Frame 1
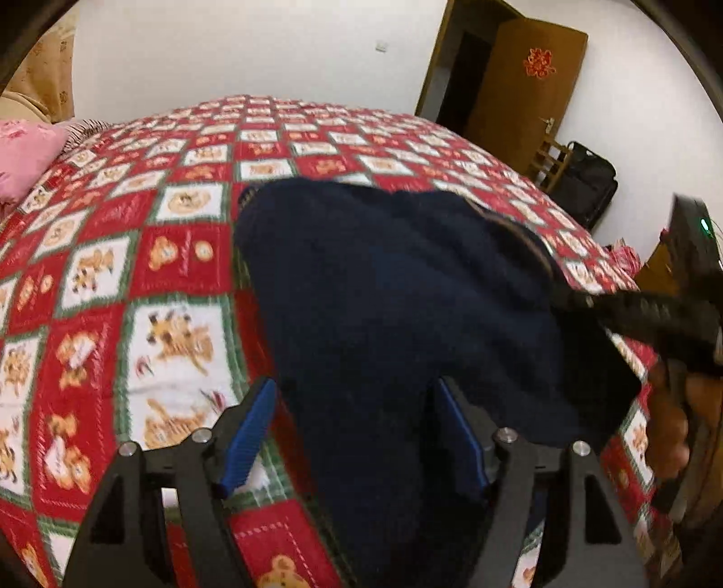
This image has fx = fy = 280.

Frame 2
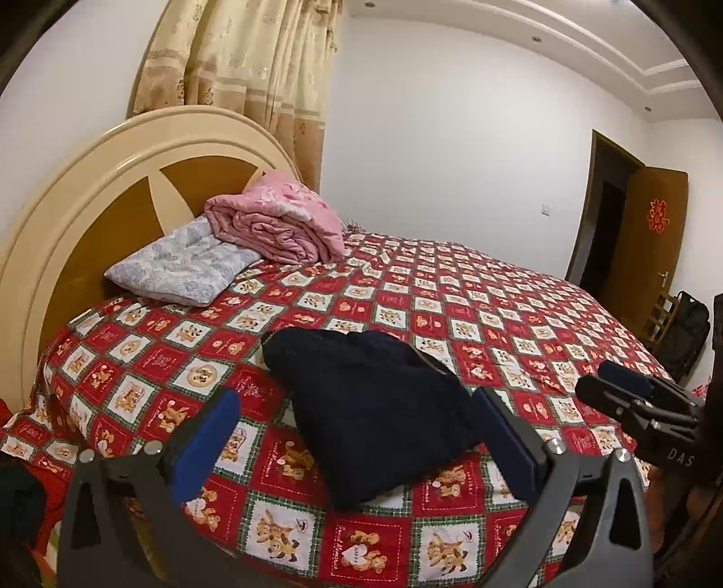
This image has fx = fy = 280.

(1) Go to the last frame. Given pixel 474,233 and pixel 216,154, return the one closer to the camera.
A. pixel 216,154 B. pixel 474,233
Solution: A.
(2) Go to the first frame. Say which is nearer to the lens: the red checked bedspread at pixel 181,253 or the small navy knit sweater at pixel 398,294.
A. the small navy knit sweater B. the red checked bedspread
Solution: A.
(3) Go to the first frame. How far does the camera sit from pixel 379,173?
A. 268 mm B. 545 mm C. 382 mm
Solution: C.
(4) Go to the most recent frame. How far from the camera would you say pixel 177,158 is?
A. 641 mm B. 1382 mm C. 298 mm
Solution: A.
